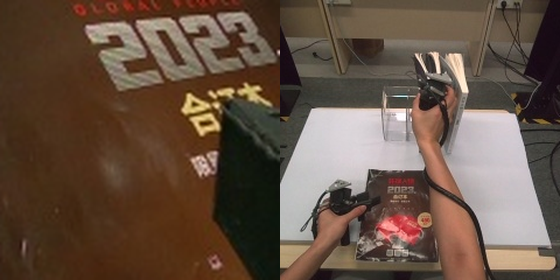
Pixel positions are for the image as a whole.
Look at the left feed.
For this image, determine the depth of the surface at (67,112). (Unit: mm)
Looks like 137 mm.
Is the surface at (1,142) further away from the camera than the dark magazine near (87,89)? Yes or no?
No.
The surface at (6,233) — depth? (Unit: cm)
Around 11.1 cm.
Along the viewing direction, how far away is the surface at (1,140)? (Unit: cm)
Its depth is about 12.0 cm.
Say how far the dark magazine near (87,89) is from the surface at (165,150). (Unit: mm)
Estimated: 26 mm.
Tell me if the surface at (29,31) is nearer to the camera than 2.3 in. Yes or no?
No.
